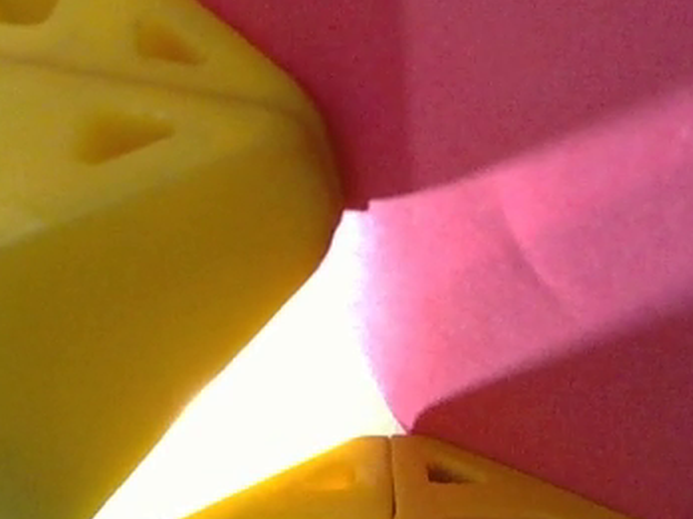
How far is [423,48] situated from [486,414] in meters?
0.037

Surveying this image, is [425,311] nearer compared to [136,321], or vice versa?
[136,321]

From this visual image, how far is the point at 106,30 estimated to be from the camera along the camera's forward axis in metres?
0.060

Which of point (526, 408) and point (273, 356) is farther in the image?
point (273, 356)

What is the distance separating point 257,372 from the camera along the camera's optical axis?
0.378ft

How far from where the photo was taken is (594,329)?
2.41 inches

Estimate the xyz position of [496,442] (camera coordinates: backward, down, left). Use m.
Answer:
(-0.079, 0.018, -0.015)

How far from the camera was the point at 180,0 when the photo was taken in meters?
0.065

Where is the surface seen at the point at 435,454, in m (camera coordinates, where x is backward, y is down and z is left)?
(-0.086, 0.021, -0.010)

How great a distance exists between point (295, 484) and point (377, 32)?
4.6 cm

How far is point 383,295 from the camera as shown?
0.262 feet

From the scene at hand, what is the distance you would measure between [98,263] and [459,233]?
0.030 meters

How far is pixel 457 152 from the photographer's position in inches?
2.41

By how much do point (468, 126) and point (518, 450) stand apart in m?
0.034

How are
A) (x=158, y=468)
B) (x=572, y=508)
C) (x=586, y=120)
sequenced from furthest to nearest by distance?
(x=158, y=468) → (x=572, y=508) → (x=586, y=120)

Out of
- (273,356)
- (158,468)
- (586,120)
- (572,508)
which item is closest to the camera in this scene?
(586,120)

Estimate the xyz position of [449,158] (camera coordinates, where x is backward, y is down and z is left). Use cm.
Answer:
(-6.2, -0.8, -0.8)

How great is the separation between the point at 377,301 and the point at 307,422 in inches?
1.38

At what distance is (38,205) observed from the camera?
4.8 cm

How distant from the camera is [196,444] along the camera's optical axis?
14.2 centimetres

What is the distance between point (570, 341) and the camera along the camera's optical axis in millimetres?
63

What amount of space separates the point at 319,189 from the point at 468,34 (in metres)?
0.017

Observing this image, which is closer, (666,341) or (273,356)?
(666,341)
